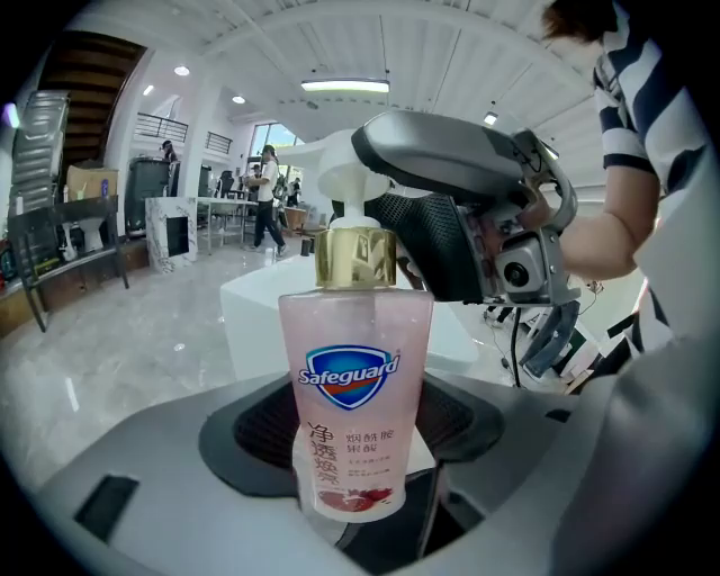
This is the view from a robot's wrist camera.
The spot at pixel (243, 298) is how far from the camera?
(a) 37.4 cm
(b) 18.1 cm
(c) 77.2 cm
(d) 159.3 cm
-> a
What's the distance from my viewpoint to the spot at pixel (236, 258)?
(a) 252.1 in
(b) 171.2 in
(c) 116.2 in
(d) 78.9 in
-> d
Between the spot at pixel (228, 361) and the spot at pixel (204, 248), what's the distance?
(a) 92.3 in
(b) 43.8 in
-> a
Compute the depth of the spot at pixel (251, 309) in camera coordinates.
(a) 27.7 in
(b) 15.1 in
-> b
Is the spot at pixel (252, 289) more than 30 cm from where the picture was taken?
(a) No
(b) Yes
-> b
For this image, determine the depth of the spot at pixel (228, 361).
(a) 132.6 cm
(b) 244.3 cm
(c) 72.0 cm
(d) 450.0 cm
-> c
